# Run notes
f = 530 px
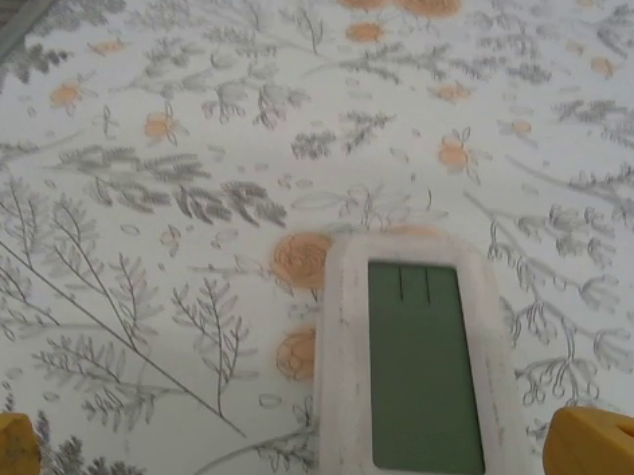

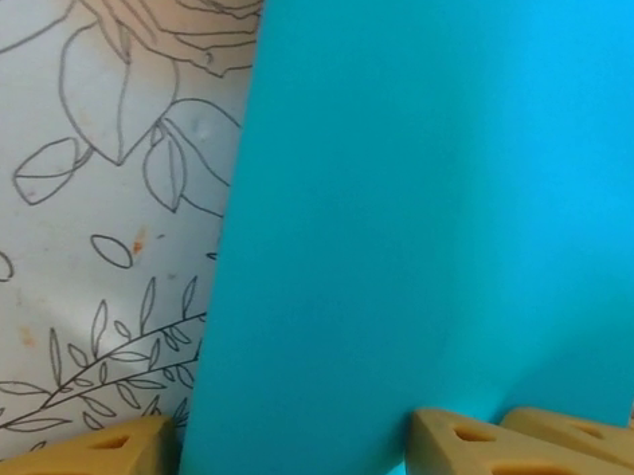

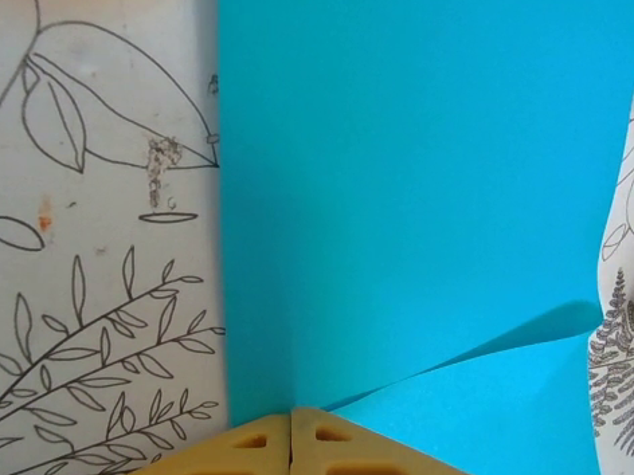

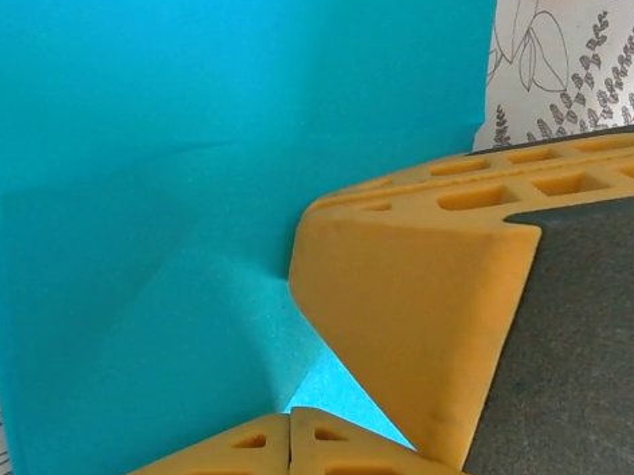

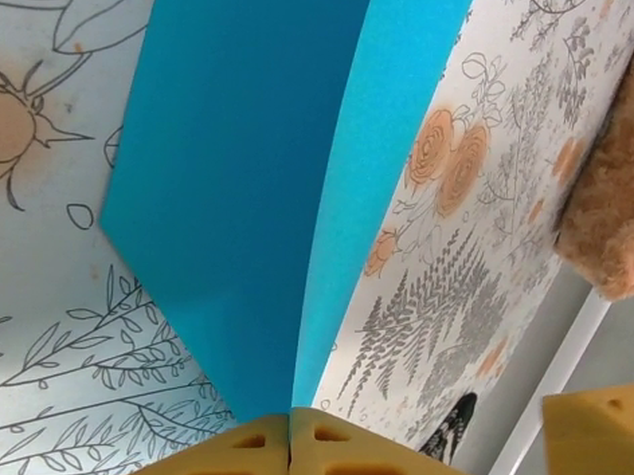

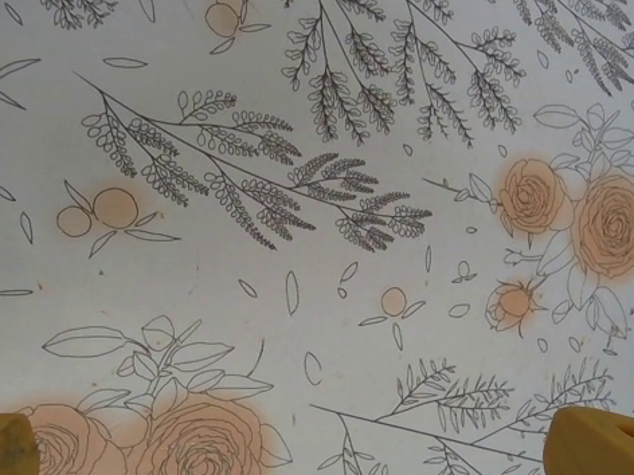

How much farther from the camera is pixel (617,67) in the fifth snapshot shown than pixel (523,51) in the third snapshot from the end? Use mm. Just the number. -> 249
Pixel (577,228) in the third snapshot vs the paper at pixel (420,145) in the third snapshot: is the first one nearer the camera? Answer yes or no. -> no
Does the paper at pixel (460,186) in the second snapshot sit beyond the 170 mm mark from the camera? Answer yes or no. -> no
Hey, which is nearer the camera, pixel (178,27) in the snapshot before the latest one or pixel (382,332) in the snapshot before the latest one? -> pixel (178,27) in the snapshot before the latest one
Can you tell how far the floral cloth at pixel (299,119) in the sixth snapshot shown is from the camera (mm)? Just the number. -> 157
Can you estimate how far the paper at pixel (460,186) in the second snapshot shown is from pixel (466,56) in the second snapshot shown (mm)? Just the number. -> 20
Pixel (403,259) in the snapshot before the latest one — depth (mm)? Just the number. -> 210
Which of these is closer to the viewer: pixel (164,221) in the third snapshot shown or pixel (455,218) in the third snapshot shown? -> pixel (164,221) in the third snapshot shown
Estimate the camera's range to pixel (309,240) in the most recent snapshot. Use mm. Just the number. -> 160
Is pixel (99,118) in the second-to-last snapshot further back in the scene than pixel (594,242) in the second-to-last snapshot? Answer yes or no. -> no
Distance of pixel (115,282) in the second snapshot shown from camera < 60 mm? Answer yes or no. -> no
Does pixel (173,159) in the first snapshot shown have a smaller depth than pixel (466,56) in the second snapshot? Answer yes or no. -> no
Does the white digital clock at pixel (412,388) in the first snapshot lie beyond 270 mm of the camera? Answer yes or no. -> no
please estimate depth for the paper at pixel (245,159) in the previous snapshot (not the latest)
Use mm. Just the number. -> 76
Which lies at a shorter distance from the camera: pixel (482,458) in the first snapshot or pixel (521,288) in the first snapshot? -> pixel (482,458) in the first snapshot
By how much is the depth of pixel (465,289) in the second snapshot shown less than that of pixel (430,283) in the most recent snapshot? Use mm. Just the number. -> 86
